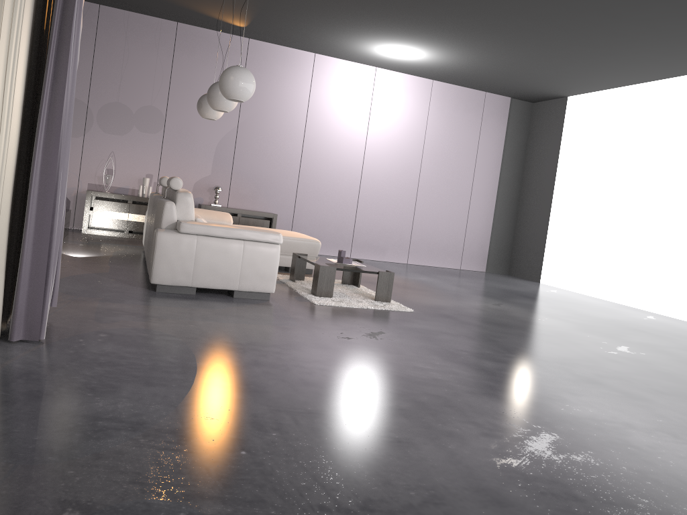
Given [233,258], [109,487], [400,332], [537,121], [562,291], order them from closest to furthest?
[109,487] < [400,332] < [233,258] < [562,291] < [537,121]

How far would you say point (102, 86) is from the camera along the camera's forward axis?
7.94 metres

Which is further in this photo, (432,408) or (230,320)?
(230,320)

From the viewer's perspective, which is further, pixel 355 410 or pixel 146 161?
pixel 146 161

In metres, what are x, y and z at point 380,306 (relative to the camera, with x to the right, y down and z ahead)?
(0.31, 0.66, 4.97)

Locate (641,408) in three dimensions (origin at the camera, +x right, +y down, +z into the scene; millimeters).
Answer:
(1502, 912, 3000)

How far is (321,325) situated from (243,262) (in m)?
0.90

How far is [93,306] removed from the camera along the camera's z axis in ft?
11.9

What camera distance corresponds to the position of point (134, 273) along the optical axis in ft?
16.4

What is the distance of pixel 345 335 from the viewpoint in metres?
3.75

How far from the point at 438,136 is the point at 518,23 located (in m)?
3.39

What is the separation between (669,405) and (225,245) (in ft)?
9.94

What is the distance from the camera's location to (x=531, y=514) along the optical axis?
172cm

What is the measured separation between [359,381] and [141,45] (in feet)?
22.2

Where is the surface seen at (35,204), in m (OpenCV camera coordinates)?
(-1.37, -0.10, 2.64)

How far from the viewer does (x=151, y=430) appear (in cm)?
195

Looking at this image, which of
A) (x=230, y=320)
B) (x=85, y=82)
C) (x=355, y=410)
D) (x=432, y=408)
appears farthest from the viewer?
(x=85, y=82)

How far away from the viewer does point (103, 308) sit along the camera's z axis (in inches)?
141

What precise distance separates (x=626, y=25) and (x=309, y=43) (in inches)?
163

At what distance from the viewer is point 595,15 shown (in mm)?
5862

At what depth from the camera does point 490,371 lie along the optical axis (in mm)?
3346

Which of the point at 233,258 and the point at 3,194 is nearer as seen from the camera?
the point at 3,194

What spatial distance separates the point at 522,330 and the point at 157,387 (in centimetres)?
330
